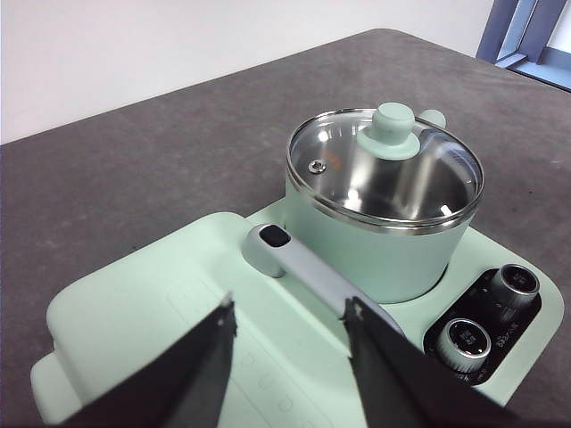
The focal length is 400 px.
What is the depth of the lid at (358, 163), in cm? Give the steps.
Real size ≈ 15.1 cm
Edge pixels: (287, 156), (482, 177)
Size in the image = √((482 - 287)² + (177 - 156)²) = 196 px
Distance = focal length · real size / size in the image = 400 · 15.1 / 196 = 30.8 cm
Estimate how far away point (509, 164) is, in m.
0.593
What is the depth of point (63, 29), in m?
0.537
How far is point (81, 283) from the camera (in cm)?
29.4
